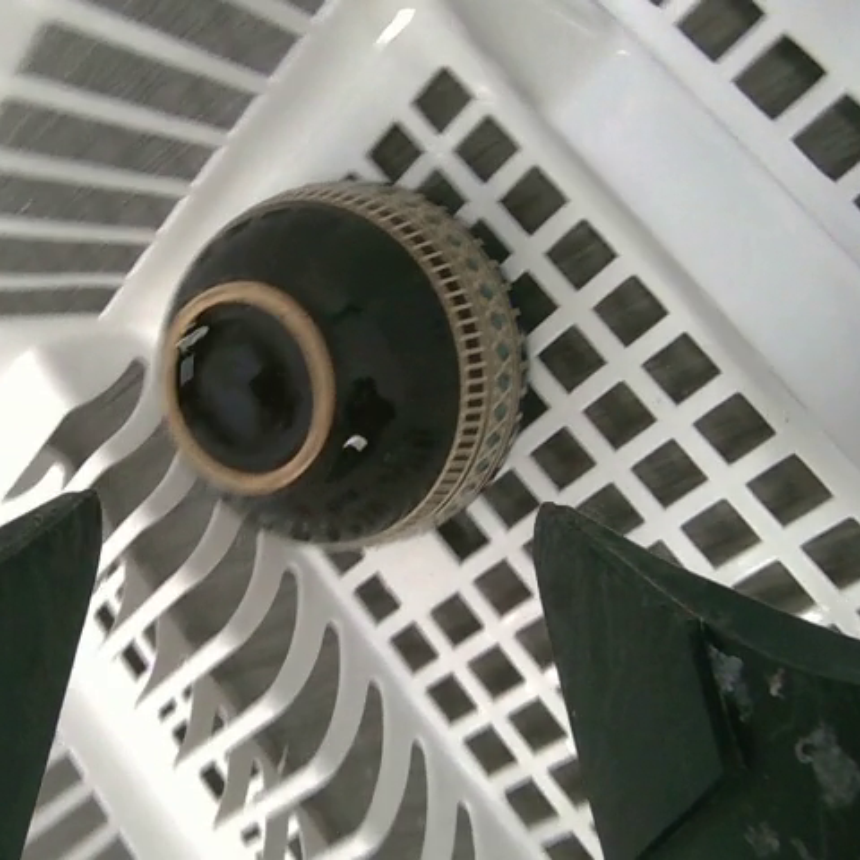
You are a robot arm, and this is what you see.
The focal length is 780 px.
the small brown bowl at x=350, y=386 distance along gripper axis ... 0.045m.
